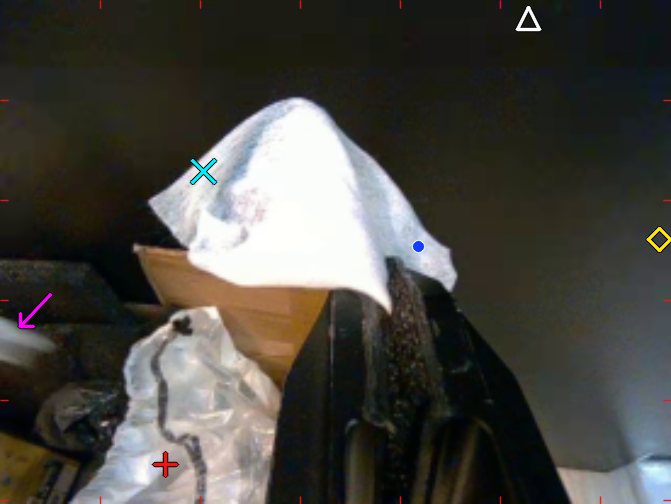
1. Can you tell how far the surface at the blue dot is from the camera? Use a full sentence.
The surface at the blue dot appears at a camera distance of 11.2 centimeters.
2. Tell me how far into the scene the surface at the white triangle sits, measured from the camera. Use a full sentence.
The photo places the surface at the white triangle at a depth of 18.3 centimeters.
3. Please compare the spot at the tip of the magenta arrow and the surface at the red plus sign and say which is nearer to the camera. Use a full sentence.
For the spot at the tip of the magenta arrow versus the surface at the red plus sign, closer to the camera is the surface at the red plus sign.
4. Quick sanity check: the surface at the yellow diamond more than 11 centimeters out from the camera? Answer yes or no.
Yes
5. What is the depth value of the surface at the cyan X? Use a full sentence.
Judging by eye, the surface at the cyan X is 11.6 centimeters from the camera.
